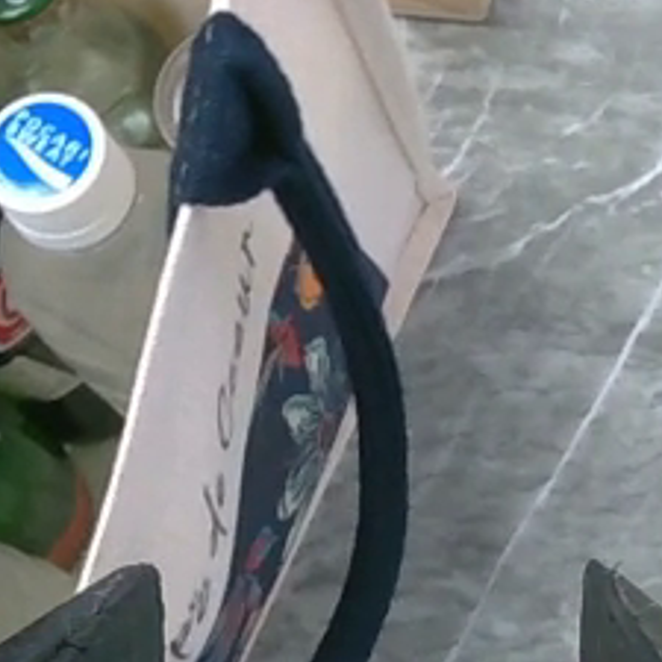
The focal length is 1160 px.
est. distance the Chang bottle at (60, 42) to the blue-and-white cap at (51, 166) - 10 cm
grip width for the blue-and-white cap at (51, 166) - 3 cm
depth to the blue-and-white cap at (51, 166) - 26 cm
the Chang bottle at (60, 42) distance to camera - 34 cm
